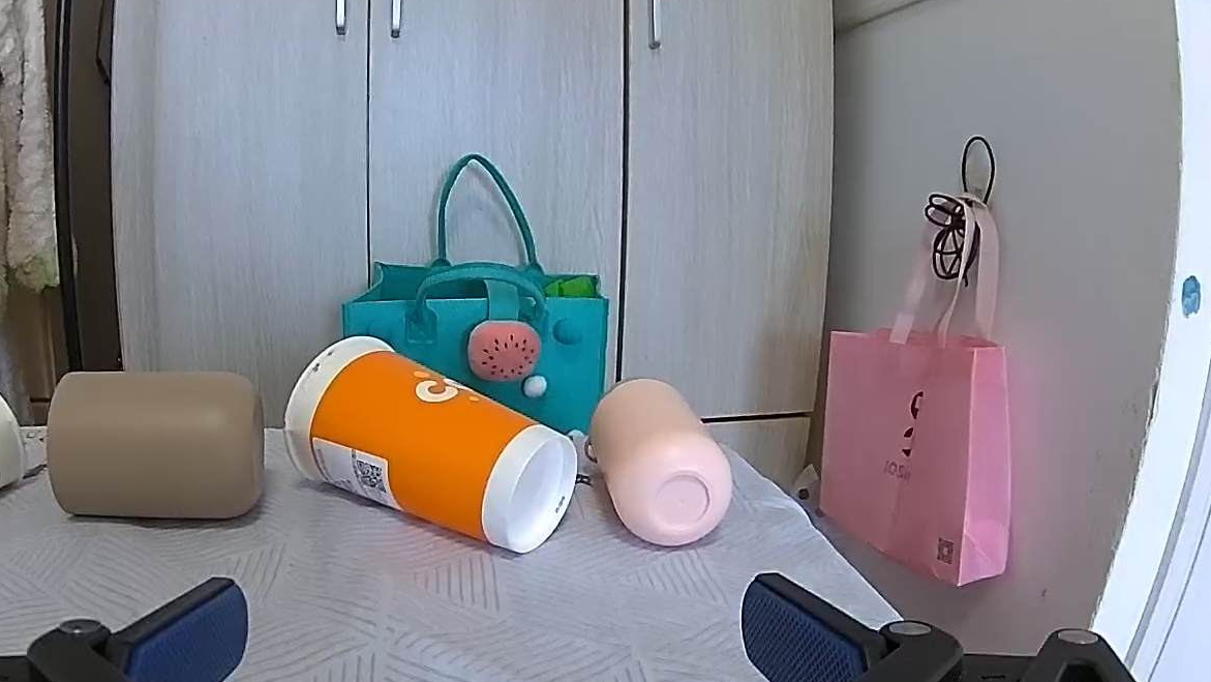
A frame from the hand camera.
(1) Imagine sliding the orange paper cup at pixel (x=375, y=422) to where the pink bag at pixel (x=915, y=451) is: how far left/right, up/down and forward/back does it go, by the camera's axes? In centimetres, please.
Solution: 54.8 right; 4.3 down; 42.9 forward
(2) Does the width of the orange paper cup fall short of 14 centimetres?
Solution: Yes.
